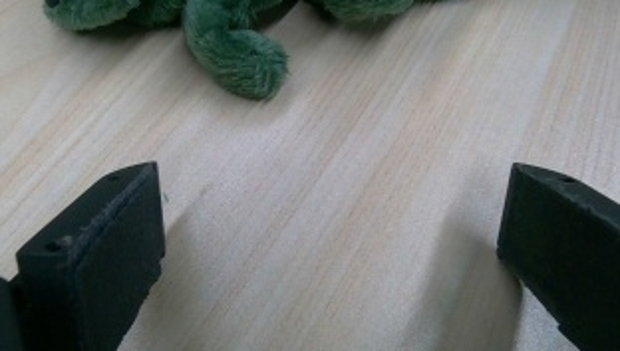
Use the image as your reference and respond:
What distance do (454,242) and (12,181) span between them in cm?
11.3

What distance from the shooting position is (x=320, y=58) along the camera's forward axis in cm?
13.1

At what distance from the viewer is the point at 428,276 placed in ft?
0.338

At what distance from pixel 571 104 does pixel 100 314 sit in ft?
0.429

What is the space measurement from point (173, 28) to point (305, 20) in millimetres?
42

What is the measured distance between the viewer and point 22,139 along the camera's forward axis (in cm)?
11.5

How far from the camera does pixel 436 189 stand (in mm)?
113

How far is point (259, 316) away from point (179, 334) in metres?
0.018

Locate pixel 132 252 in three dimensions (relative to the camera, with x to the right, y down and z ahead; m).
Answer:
(-0.032, 0.014, 0.076)

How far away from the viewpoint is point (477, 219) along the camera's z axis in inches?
4.33

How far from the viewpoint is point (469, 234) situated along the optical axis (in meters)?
0.108

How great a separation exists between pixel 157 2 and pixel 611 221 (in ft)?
0.403

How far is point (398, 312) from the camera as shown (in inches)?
3.91

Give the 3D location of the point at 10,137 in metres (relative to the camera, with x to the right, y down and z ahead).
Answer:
(-0.082, -0.010, 0.115)

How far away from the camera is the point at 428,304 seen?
100 mm

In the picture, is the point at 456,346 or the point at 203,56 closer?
the point at 456,346

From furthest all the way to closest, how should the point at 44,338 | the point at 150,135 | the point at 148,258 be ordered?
1. the point at 150,135
2. the point at 148,258
3. the point at 44,338

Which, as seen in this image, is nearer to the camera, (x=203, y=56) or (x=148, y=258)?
(x=148, y=258)

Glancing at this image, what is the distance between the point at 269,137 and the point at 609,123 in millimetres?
96

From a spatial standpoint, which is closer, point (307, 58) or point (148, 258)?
point (148, 258)

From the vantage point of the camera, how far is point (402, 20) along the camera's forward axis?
13.9cm

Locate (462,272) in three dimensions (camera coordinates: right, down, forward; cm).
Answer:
(3.6, 2.3, 10.4)

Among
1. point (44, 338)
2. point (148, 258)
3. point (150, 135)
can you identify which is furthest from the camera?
point (150, 135)
